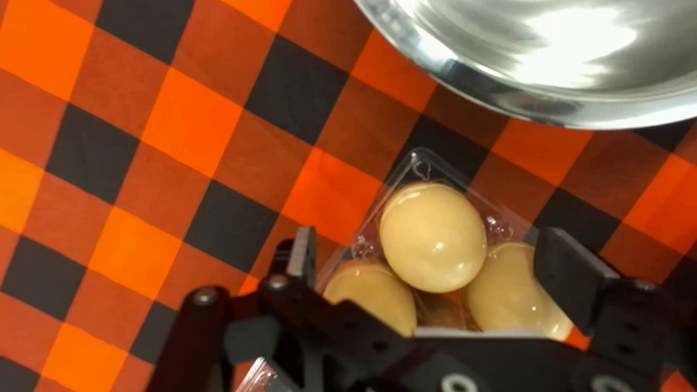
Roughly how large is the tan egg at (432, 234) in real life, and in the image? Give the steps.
Physical size ≈ 4.8 cm
Endpoints: (420, 183), (446, 291)
Size in pixels = √((446 - 420)² + (291 - 183)²) = 111 px
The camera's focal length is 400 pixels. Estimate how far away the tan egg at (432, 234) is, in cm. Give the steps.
Depth = focal length · physical size / size in pixels = 400 · 4.8 / 111 = 17.3 cm
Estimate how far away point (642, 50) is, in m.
0.162
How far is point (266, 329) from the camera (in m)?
0.112
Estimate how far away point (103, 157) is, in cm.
21.2
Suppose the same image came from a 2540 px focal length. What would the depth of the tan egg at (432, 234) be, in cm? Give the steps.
Depth = focal length · physical size / size in pixels = 2540 · 4.8 / 111 = 109.8 cm
